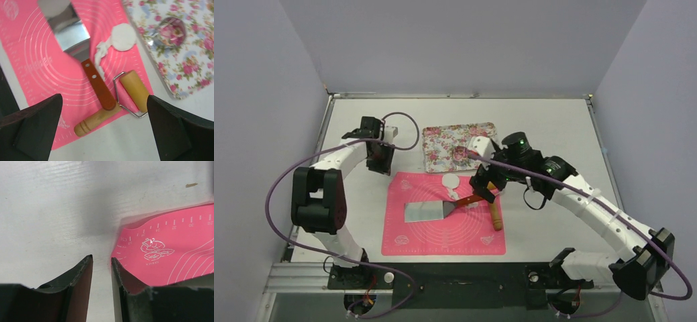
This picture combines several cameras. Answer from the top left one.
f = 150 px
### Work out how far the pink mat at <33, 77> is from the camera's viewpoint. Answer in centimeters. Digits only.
33.4

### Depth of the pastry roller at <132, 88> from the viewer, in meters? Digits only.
0.317

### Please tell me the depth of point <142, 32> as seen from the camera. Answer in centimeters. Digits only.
35.4

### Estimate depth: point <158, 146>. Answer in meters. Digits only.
0.117

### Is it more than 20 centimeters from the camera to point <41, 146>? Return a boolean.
False

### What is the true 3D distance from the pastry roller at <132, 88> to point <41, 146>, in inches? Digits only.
9.5

